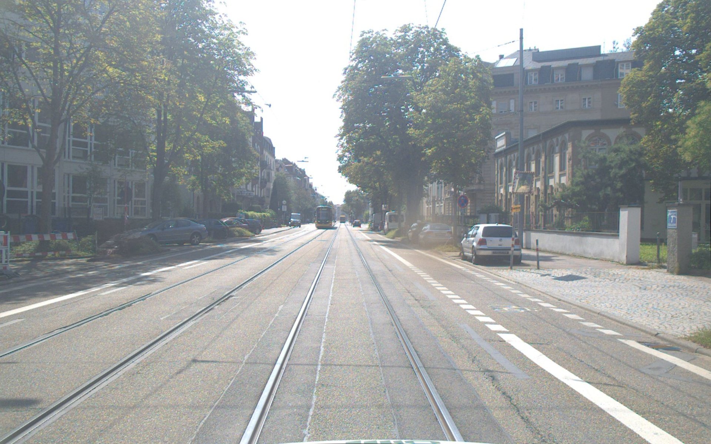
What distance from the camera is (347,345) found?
23.5 feet

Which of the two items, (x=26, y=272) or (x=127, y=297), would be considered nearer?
(x=127, y=297)

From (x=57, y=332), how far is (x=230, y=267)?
10.2 meters

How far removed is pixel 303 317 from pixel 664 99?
27.6 m

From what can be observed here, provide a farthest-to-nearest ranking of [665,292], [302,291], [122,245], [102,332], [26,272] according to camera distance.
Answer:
1. [122,245]
2. [26,272]
3. [665,292]
4. [302,291]
5. [102,332]

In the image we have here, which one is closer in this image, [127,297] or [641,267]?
[127,297]

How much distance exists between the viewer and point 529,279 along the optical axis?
16314mm

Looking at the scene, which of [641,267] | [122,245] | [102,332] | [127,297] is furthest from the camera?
[122,245]

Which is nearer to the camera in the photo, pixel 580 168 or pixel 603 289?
pixel 603 289

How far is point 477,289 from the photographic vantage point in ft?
44.8

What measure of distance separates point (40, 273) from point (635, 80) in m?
29.5

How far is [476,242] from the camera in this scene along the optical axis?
2202 cm

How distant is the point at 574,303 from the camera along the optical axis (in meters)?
12.4

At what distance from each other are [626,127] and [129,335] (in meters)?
38.8

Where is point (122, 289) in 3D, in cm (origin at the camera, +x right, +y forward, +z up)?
(-504, 1263, -142)

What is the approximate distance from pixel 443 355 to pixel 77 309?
6139 millimetres

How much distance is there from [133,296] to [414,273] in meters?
8.22

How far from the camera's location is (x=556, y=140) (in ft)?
145

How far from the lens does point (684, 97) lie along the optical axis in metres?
28.4

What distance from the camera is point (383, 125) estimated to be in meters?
45.9

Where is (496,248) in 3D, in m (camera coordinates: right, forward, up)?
(4.83, 21.36, -1.02)

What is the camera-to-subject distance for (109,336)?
7.46m

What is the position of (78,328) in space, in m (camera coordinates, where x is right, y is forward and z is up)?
(-3.79, 8.03, -1.41)
